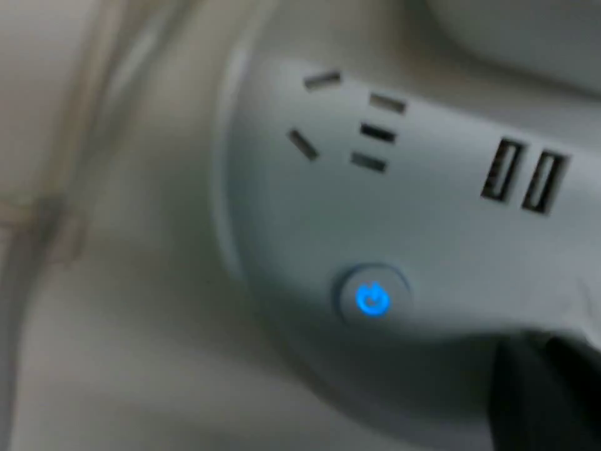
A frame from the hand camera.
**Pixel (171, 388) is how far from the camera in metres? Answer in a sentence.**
The camera sees pixel (171, 388) at a depth of 0.166 metres.

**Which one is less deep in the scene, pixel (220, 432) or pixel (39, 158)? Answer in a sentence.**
The nearer to the camera, of pixel (220, 432) and pixel (39, 158), is pixel (39, 158).

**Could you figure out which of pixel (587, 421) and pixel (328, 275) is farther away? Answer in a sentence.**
Between pixel (587, 421) and pixel (328, 275), the object deeper in the scene is pixel (328, 275).

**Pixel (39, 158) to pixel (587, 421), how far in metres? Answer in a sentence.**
The straight-line distance between pixel (39, 158) and pixel (587, 421) is 0.130 metres.

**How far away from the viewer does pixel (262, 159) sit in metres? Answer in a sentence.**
Relative to the camera, pixel (262, 159) sits at a depth of 0.137 metres.

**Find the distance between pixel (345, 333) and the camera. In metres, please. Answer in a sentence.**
The scene depth at pixel (345, 333) is 0.141 metres.

